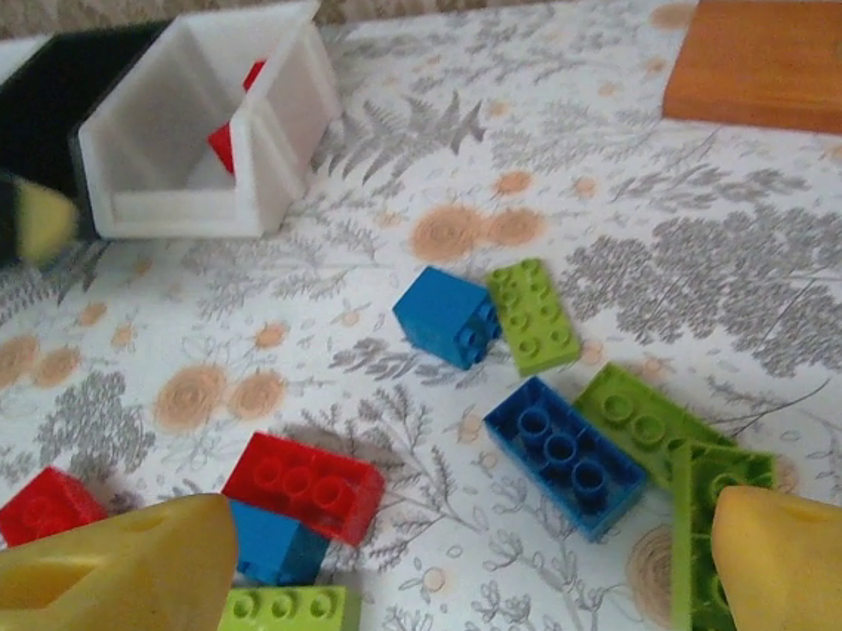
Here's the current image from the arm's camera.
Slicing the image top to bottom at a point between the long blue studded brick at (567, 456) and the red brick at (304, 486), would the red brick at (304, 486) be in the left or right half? left
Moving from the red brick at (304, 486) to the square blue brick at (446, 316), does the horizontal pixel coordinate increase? yes
